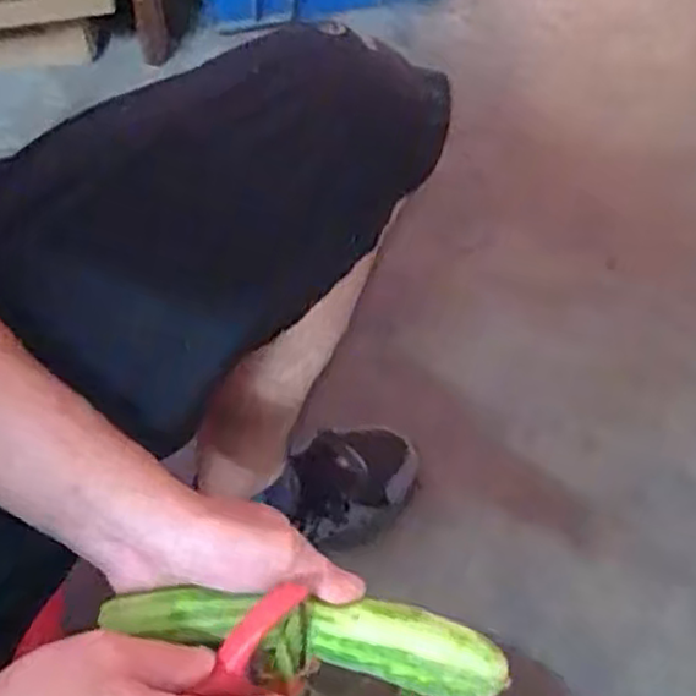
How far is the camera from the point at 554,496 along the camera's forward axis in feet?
2.895

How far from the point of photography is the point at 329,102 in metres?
0.435

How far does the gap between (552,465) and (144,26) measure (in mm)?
720

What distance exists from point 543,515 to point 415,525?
131 millimetres

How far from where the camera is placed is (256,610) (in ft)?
1.298

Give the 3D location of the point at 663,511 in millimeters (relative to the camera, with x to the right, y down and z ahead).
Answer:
(305, 166, 886)

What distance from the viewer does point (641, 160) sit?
45.87 inches

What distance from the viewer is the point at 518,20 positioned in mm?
1253

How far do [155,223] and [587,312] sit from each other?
0.693m

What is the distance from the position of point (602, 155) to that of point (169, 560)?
932 mm

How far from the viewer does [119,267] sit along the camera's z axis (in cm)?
42.8

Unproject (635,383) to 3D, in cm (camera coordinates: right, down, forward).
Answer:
(30.0, 4.2, 96.7)

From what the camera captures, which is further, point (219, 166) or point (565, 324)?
point (565, 324)

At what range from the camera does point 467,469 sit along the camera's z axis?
888 millimetres

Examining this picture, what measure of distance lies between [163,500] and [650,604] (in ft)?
1.969

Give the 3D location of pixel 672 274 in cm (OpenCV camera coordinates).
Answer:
(36.7, -8.0, 106.4)

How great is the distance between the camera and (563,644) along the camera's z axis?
801mm

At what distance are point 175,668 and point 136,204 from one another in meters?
0.223

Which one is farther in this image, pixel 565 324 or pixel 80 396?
pixel 565 324

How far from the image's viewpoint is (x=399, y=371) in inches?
37.26
